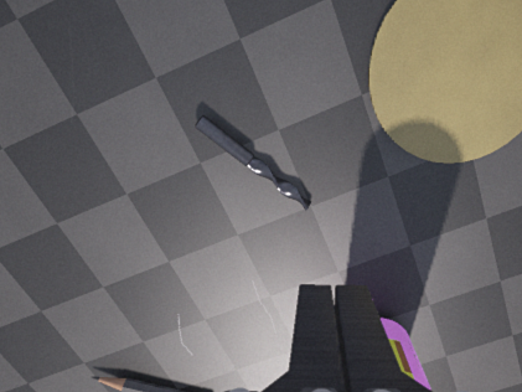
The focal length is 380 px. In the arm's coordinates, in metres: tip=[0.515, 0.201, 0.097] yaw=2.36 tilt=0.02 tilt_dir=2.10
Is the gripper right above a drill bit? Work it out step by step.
Drill bit: at (248, 159)
Where the gripper would land: (313, 181)
Gap right in the image ~ -0.037 m
Gap up in the image ~ 0.015 m
Image right, in the arm's axes = (cos(yaw), sin(yaw)) = (cos(2.36), sin(2.36)) = (-0.710, 0.704)
Image up, in the arm's axes = (-sin(yaw), cos(yaw)) = (-0.704, -0.710)
Move = gap right * image right + gap up * image up = -0.037 * (-0.710, 0.704) + 0.015 * (-0.704, -0.710) = (0.016, -0.037) m
Goal = tip + move = (0.515, 0.201) + (0.016, -0.037) = (0.531, 0.164) m
Distance to move = sqrt(0.016**2 + (-0.037)**2) = 0.040 m
Lined up (within 0.02 m)? 0.040 >= 0.02, so no
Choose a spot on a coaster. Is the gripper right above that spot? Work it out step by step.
Coaster: at (461, 70)
Where the gripper would land: (313, 181)
Gap right in the image ~ 0.079 m
Gap up in the image ~ 0.064 m
Image right, in the arm's axes = (cos(yaw), sin(yaw)) = (cos(2.36), sin(2.36)) = (-0.710, 0.704)
Image up, in the arm's axes = (-sin(yaw), cos(yaw)) = (-0.704, -0.710)
Move = gap right * image right + gap up * image up = 0.079 * (-0.710, 0.704) + 0.064 * (-0.704, -0.710) = (-0.101, 0.010) m
Goal = tip + move = (0.515, 0.201) + (-0.101, 0.010) = (0.414, 0.211) m
Distance to move = sqrt((-0.101)**2 + 0.010**2) = 0.101 m
Lined up (within 0.02 m)? 0.101 >= 0.02, so no
